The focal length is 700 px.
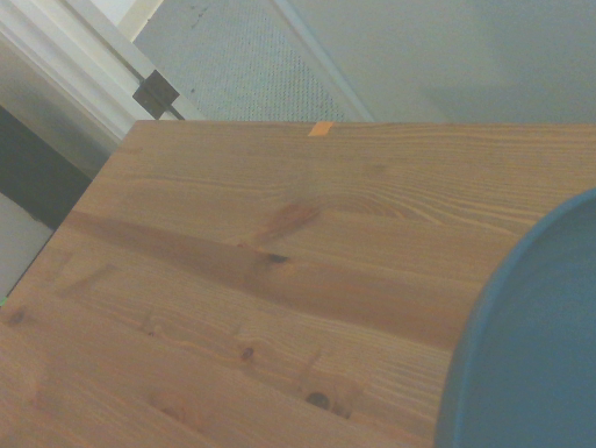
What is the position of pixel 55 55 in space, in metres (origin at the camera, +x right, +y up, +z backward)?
(-0.623, 0.434, -1.820)

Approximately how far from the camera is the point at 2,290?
8.066 feet

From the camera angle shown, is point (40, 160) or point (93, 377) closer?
point (93, 377)

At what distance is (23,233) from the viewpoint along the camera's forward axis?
97.71 inches

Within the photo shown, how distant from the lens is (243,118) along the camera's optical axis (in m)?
2.312

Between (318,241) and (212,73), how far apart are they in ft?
7.250

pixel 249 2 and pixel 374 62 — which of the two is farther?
pixel 249 2

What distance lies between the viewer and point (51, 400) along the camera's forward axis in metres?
0.604

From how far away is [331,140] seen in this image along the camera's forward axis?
588mm

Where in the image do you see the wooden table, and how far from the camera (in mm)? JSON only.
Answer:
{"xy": [224, 312], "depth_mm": 539}

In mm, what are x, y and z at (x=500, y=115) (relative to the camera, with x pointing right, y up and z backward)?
(289, 155, -1005)

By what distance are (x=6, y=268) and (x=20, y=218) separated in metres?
0.177

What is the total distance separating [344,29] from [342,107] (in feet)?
0.599

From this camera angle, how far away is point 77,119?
6.678ft

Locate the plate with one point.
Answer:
[583, 347]

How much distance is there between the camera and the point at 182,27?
306.2cm

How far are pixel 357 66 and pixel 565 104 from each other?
0.318 m

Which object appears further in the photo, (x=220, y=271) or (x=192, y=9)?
(x=192, y=9)

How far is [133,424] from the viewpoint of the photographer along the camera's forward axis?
1.730 feet
